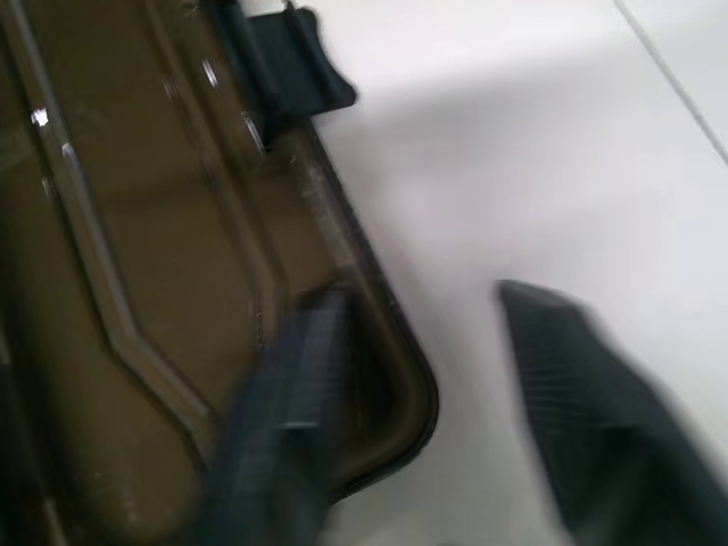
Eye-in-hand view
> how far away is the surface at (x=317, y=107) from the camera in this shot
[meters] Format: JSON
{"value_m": 0.113}
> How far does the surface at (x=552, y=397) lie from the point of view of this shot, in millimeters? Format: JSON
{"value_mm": 71}
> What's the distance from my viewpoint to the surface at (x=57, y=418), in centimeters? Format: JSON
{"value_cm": 8.1}
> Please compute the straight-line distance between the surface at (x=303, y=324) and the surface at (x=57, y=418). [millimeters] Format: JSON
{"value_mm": 48}
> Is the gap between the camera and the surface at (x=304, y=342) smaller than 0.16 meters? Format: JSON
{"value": true}
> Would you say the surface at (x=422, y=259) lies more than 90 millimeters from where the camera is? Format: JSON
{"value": true}
